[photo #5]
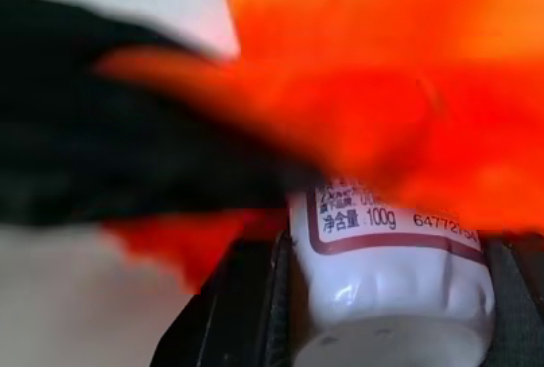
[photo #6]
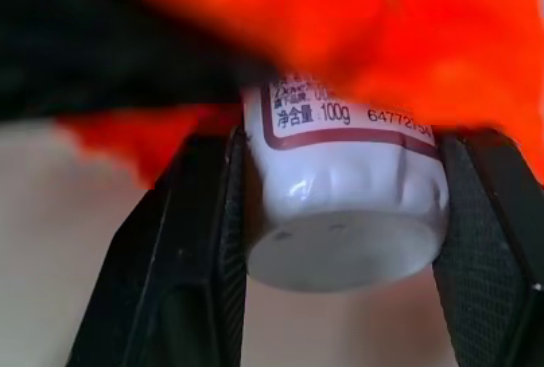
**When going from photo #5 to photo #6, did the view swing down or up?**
down

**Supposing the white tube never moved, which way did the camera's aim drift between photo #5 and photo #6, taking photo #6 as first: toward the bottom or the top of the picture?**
the top

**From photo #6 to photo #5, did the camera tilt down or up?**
up

